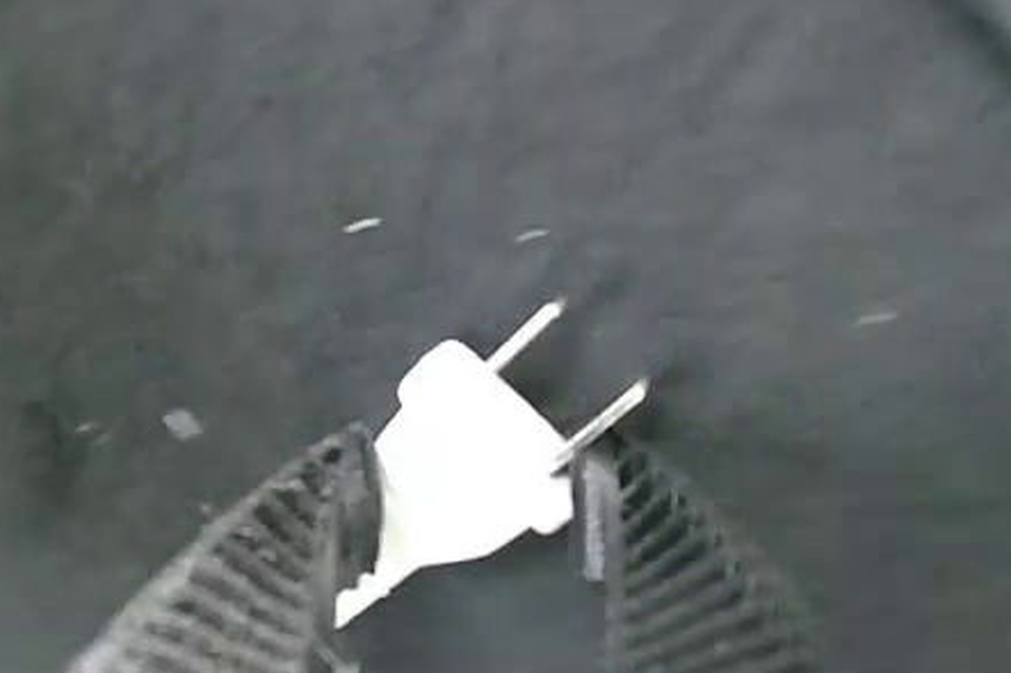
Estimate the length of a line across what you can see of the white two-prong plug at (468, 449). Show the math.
True size ≈ 2.4 cm
Endpoints: (426, 354), (509, 542)
Size in the image = √((509 − 426)² + (542 − 354)²) = 206 px
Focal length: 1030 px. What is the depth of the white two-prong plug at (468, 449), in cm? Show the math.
Depth = focal length × true size ÷ size in the image = 1030 × 2.4 ÷ 206 = 12.0 cm
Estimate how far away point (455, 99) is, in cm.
12.0
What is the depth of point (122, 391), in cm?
13.2
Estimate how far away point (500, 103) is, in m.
0.12
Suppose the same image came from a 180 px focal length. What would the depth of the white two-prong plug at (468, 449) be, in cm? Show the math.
Depth = focal length × true size ÷ size in the image = 180 × 2.4 ÷ 206 = 2.1 cm
